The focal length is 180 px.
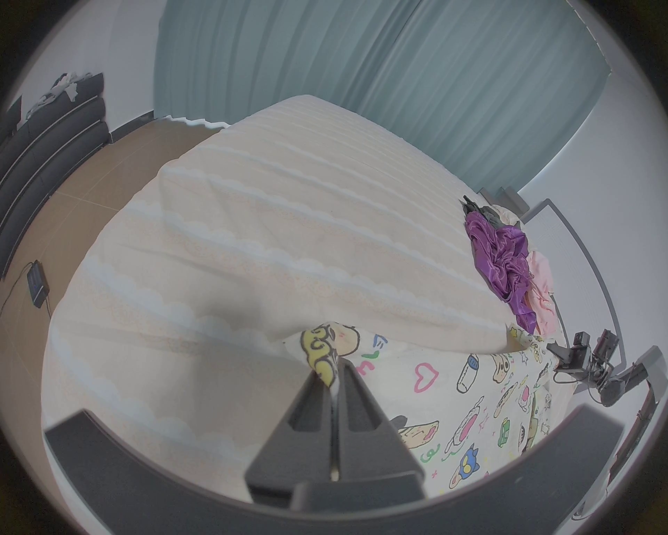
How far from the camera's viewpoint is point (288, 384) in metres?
0.110

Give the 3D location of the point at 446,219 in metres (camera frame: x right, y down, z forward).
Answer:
(0.282, -0.119, 0.393)

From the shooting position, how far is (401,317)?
17.9 centimetres

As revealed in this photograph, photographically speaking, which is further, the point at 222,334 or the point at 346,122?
the point at 346,122

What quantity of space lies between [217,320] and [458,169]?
5.696 ft

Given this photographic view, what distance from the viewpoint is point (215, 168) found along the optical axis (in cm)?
19.5

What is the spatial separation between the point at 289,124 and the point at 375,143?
12.07 inches

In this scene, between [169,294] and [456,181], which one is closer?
[169,294]

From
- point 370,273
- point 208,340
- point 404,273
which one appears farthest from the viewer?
point 404,273

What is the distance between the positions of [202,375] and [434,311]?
24.1 cm

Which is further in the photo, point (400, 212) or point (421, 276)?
point (400, 212)

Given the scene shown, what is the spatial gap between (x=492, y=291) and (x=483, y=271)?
0.050 metres

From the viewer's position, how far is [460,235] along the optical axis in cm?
37.7

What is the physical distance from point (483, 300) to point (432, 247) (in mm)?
145

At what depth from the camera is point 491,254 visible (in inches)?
14.94

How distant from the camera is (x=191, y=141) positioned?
89.1cm

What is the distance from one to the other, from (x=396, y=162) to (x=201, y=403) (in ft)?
2.068

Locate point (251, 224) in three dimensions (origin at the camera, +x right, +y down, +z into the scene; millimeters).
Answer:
(-83, -43, 171)

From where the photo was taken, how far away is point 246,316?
12.6cm

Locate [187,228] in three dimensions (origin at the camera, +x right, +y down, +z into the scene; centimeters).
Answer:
(-13.7, -3.7, 14.1)

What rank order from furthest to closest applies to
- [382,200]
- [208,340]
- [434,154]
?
[434,154], [382,200], [208,340]

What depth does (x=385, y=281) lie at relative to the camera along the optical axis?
0.648 feet

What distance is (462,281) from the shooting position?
0.270m
